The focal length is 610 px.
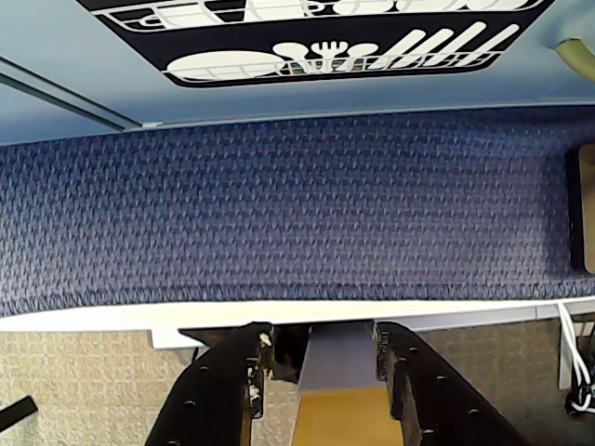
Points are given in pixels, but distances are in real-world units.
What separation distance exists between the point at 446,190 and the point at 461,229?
0.02 m

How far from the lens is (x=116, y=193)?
23.3cm

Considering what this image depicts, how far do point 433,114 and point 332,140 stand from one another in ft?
0.13

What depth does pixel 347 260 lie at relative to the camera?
23.7 cm

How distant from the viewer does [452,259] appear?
23.9 centimetres

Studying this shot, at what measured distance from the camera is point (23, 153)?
0.23 m

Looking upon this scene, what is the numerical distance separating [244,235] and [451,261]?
0.08 metres

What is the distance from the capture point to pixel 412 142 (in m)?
0.23

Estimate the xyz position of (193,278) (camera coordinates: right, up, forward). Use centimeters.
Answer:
(-4.9, -2.3, 23.8)

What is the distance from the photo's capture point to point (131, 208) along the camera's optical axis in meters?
0.23

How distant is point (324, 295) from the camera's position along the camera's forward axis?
239mm

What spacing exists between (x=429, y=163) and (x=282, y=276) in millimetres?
72

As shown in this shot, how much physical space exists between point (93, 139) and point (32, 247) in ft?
0.17

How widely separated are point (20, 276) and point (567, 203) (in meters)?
0.22

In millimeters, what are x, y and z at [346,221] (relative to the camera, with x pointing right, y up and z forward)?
(11, -1, 236)

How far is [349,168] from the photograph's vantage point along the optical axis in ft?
0.77

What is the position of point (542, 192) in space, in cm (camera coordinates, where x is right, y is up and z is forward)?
(8.8, 1.1, 23.7)

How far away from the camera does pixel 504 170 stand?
23.5cm
